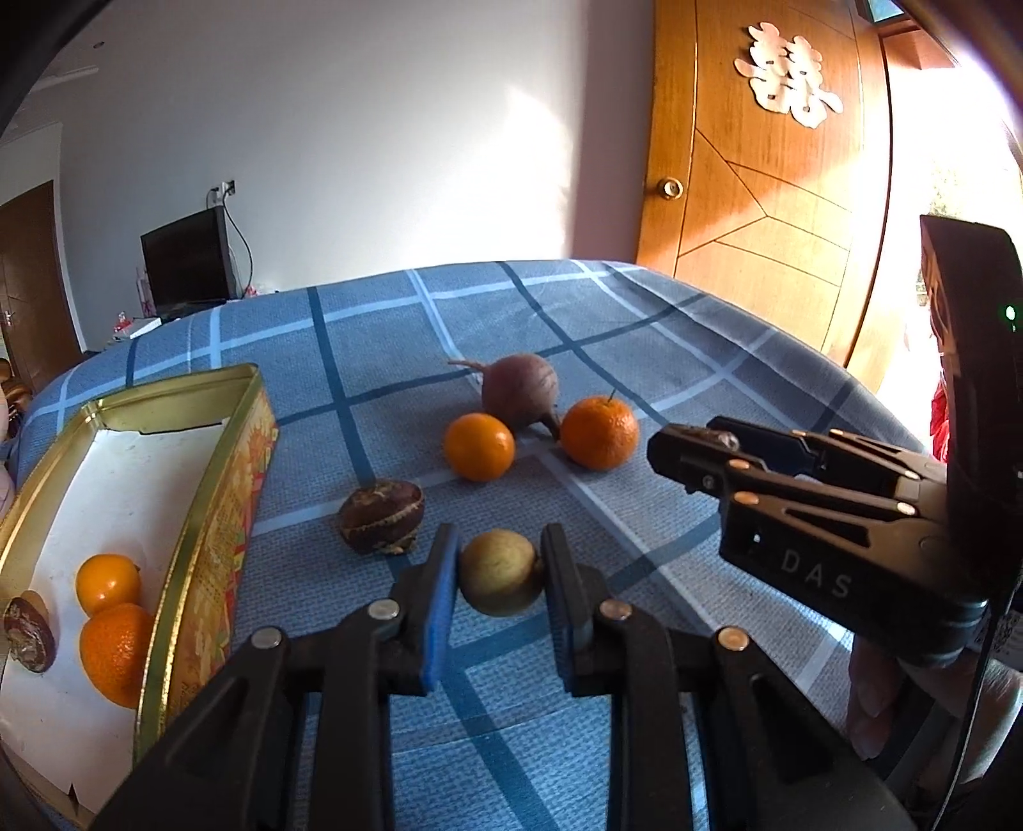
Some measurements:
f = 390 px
How about the stemmed orange near x=600, y=432, does it exceed 20 mm across? (yes/no)
Yes
How much distance lies between the stemmed orange near x=600, y=432 and the dark brown fruit near x=382, y=516, point to point?
125 mm
For the purple beet-like root near x=520, y=392 and the yellow-green fruit near x=502, y=573, whose distance to the camera is larger?
The purple beet-like root
Tell me the distance between the purple beet-like root near x=520, y=392 and the gold tin near x=211, y=505.
182 mm
